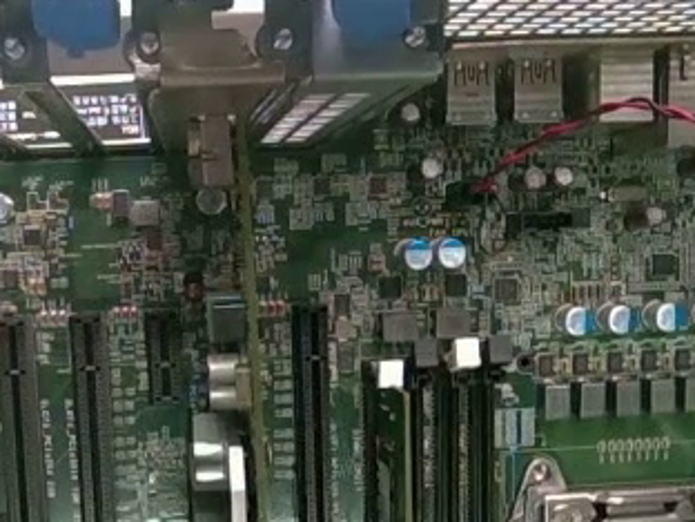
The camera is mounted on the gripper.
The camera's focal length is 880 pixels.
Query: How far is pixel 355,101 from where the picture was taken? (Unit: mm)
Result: About 163 millimetres
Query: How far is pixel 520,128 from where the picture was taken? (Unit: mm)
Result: About 256 millimetres
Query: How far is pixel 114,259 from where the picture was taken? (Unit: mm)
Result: About 238 millimetres
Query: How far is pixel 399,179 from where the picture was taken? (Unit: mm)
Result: About 252 millimetres
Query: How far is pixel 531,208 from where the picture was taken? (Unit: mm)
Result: About 258 millimetres
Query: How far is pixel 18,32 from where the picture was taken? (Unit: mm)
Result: About 128 millimetres
